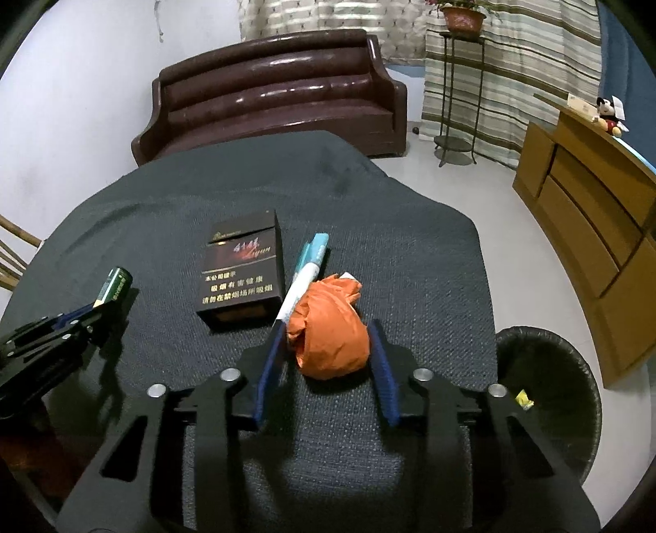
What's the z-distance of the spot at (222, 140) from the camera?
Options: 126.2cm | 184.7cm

126.2cm

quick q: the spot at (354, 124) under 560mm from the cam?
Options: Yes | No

No

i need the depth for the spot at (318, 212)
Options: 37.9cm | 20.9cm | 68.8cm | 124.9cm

20.9cm

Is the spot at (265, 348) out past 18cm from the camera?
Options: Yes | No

No

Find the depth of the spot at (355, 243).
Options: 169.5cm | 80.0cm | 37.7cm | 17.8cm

17.8cm

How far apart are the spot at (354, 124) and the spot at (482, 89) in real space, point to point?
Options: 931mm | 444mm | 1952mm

931mm

